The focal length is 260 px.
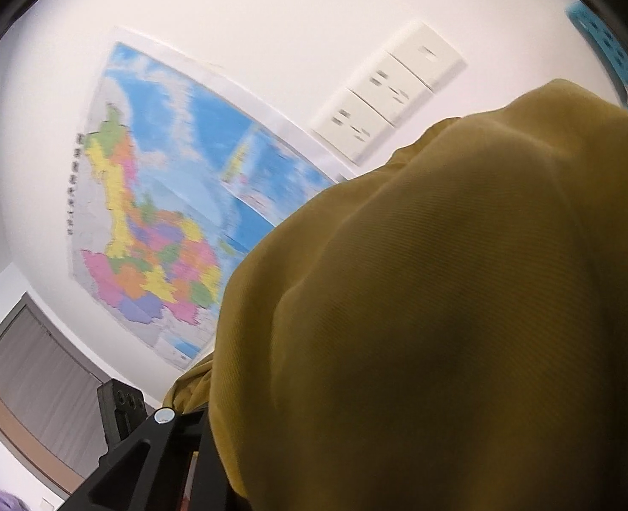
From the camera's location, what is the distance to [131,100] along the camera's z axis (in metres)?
0.370

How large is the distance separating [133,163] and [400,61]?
0.542m

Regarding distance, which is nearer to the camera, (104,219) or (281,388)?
(281,388)

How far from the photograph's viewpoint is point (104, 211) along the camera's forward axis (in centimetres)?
53.1

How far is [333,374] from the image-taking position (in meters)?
0.054

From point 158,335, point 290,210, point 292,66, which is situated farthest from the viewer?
point 158,335

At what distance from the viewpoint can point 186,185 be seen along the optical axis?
1.510 feet

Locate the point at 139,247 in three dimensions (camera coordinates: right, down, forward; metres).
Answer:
(-0.452, -0.030, 0.575)

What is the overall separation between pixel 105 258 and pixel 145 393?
1.020 metres

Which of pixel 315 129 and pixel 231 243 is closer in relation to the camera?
pixel 315 129

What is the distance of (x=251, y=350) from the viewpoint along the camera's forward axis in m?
0.065

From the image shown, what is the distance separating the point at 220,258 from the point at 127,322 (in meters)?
0.624

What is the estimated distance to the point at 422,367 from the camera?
4.7 cm

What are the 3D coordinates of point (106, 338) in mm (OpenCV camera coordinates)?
(-1014, 381, 937)

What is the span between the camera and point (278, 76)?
334mm

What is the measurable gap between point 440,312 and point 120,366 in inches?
63.62

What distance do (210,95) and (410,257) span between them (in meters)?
0.456

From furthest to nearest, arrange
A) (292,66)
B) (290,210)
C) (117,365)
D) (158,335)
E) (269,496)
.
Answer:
(117,365)
(158,335)
(290,210)
(292,66)
(269,496)

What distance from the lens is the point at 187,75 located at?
0.342m

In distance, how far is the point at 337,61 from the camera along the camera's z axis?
0.310m

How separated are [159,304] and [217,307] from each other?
0.224m

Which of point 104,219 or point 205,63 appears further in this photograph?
point 104,219

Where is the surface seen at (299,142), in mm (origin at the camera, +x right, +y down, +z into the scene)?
(-22, -179, 388)
